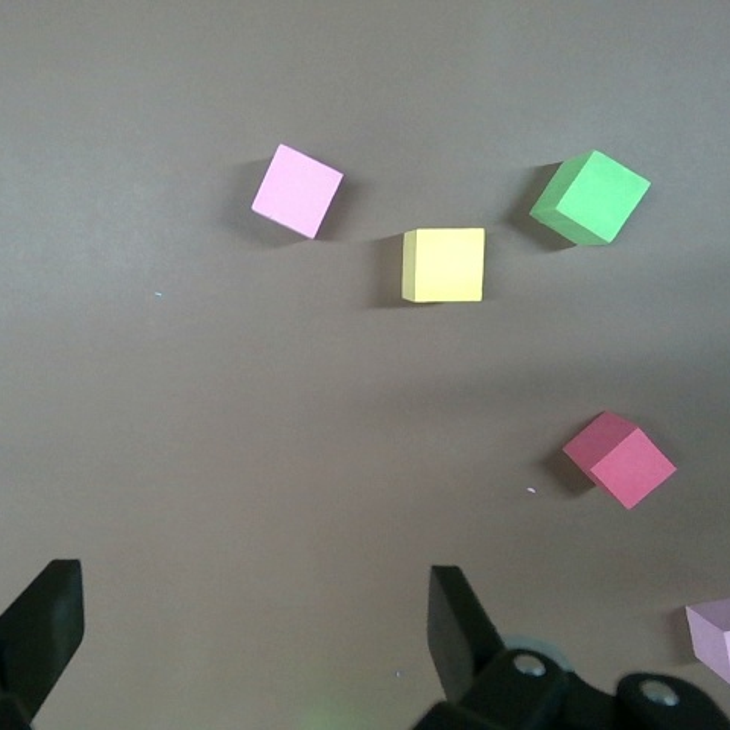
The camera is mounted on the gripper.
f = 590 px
Input: Imagine showing someone this image flipped left-to-right; which object would they see farther left, the yellow block at (443, 257) or the pink block at (297, 190)?
Output: the yellow block
Input: Assuming the lens faces south, is the yellow block at (443, 257) east or west of the pink block at (297, 190)?
Output: west
